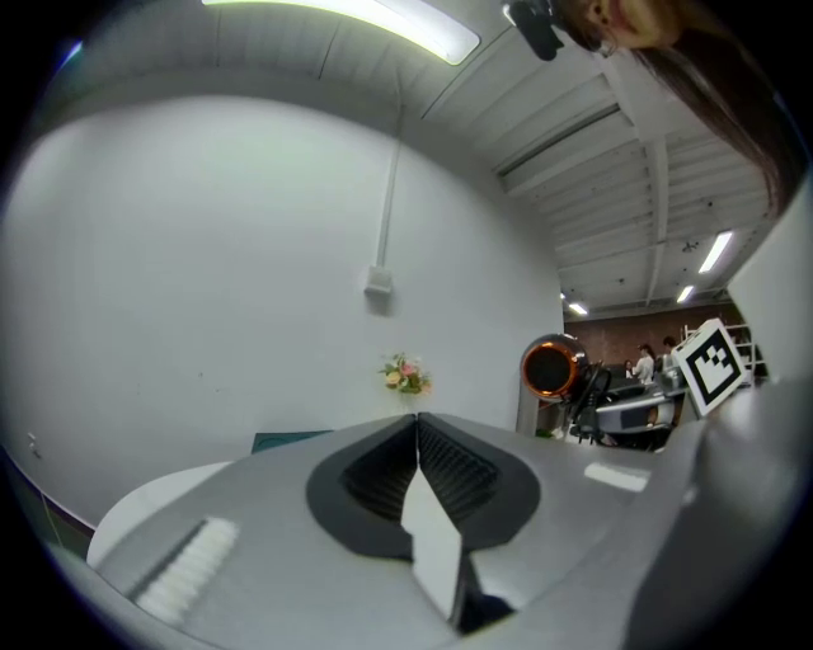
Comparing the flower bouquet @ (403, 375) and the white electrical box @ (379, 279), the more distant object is the white electrical box.
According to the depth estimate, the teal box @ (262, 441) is 38 cm from the camera.
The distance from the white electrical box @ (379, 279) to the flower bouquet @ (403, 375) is 32 cm.
